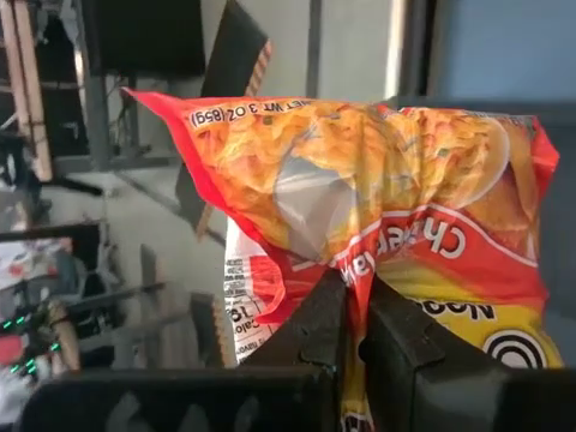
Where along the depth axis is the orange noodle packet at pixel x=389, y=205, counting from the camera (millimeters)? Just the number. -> 104
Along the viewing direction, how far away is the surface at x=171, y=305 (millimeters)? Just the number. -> 3230
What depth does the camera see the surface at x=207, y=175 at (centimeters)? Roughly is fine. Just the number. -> 11
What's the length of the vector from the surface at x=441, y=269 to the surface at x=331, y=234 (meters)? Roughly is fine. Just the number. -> 0.03
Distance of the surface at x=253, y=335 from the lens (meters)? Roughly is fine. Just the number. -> 0.11
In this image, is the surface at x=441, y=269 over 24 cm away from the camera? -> No
